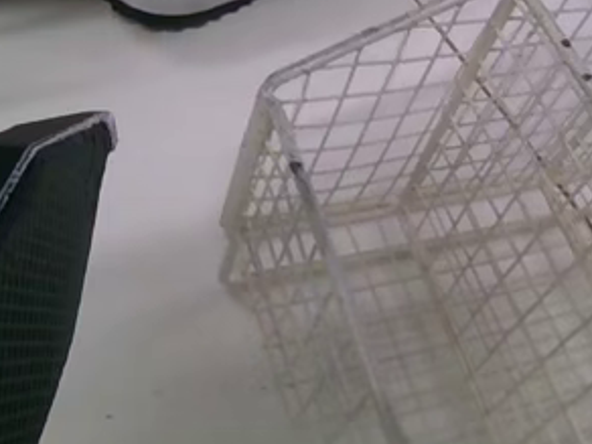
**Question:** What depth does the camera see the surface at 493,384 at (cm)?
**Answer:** 26.6cm

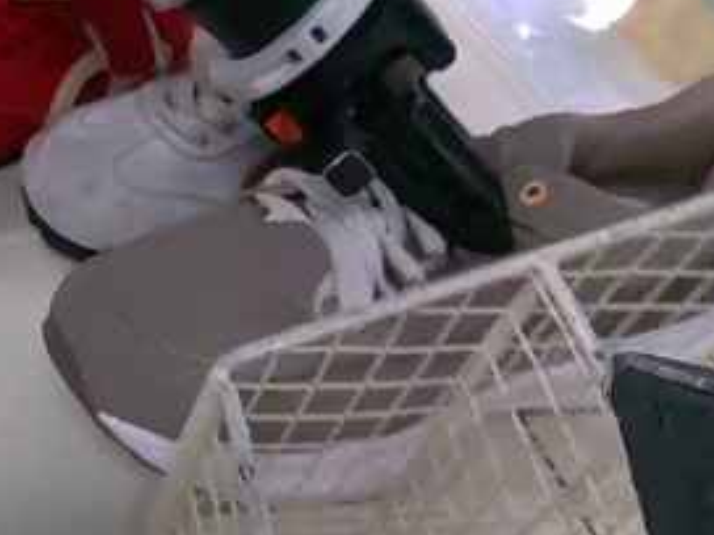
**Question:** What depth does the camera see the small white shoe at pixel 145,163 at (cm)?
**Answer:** 34.5cm

